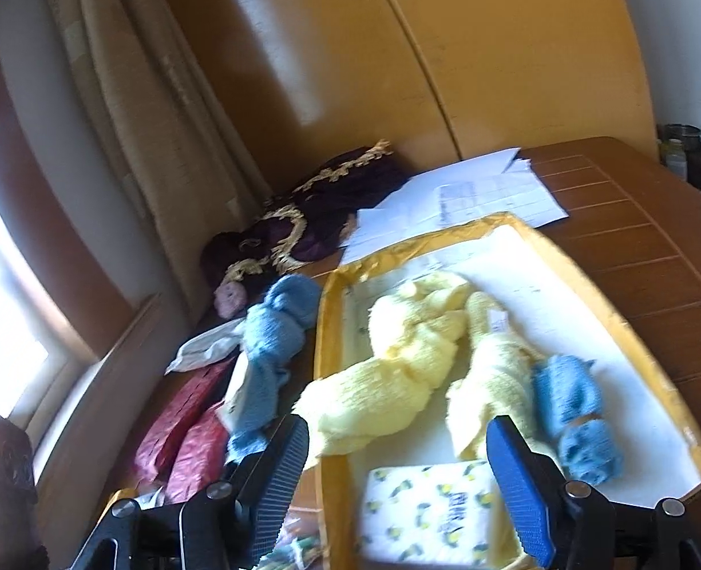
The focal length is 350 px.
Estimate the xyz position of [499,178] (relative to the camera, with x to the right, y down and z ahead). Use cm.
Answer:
(22.2, -16.8, 48.8)

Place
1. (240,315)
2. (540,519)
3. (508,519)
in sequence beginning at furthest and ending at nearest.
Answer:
(240,315)
(508,519)
(540,519)

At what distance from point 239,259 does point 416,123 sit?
1.335 feet

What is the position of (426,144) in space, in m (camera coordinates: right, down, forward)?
(0.139, -0.278, 0.639)

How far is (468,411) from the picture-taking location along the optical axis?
166 mm

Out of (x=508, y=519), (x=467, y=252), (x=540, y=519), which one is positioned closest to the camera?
(x=540, y=519)

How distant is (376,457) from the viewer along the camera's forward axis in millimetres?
199

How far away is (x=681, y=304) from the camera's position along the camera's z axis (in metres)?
0.18

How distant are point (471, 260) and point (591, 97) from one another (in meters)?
0.49

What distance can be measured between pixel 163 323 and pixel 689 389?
0.67 meters

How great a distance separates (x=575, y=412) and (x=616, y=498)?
5.2cm

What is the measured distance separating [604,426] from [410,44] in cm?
64.7

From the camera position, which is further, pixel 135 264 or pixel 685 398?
pixel 135 264

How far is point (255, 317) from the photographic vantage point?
335 millimetres

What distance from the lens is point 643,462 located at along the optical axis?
11.4 cm

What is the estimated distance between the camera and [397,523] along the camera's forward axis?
0.464ft

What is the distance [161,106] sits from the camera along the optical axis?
50.2 cm

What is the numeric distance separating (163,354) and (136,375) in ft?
0.23

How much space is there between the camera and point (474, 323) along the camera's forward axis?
0.23 metres

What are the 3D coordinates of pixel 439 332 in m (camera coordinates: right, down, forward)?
(0.056, 0.030, 0.218)

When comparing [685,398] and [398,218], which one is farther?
[398,218]

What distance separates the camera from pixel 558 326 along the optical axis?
22.1cm

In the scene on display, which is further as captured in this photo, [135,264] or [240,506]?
[135,264]
